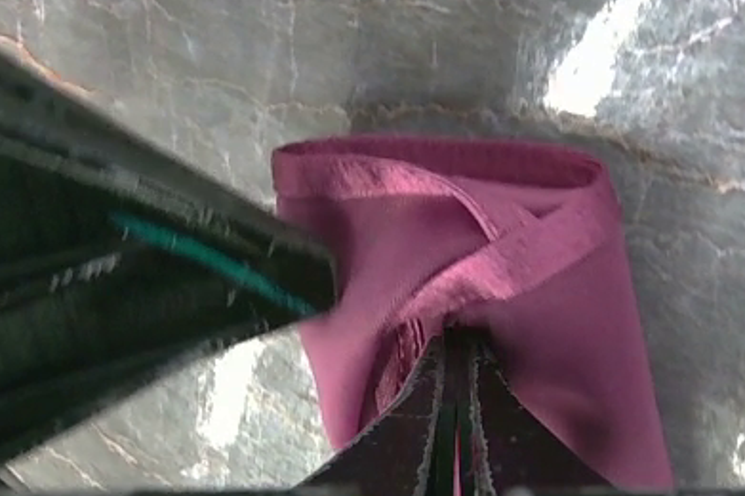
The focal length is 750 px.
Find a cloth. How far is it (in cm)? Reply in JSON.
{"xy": [492, 235], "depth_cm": 12.7}
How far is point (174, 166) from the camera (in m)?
0.123
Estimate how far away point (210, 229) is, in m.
0.118
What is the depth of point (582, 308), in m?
0.133
